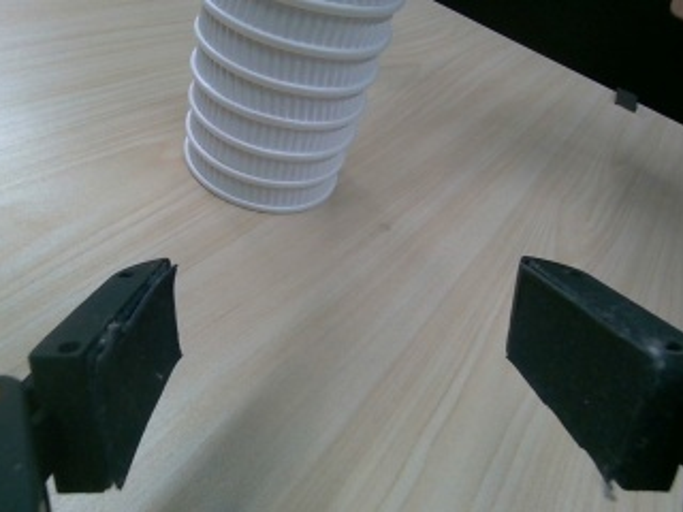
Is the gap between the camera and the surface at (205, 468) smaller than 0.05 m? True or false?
False
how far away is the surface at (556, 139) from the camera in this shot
0.373 m
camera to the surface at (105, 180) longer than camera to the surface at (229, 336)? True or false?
True
